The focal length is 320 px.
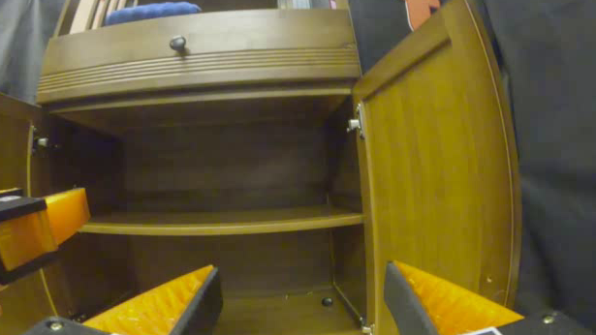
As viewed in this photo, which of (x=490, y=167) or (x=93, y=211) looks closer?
(x=490, y=167)

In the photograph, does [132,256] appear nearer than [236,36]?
No

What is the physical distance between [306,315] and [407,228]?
0.393 metres

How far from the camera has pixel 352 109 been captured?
48.7 cm

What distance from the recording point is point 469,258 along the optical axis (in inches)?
9.10

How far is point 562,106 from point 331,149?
79.0cm

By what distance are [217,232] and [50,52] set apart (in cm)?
47.0

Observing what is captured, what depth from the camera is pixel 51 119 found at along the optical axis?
0.416 metres

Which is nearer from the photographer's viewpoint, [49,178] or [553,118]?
[49,178]

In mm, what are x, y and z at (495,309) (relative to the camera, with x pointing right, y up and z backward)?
(78, -66, -93)

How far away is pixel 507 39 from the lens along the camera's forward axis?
0.906 meters

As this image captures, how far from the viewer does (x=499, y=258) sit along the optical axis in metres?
0.192

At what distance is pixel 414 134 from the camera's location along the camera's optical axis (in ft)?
1.037

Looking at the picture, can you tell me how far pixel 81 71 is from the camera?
397 mm

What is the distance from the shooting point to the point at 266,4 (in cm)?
82.9

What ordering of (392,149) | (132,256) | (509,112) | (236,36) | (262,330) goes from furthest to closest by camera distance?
(132,256) → (262,330) → (236,36) → (392,149) → (509,112)

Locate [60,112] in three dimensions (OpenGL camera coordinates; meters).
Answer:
(-0.402, 0.094, -0.405)

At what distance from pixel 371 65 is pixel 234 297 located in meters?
0.853

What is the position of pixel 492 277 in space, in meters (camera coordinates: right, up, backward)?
(0.152, -0.102, -0.197)

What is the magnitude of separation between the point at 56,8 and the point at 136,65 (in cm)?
79.0

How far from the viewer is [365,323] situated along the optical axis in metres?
0.479

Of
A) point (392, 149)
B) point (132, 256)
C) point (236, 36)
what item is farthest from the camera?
point (132, 256)

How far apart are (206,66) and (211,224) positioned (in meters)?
0.278
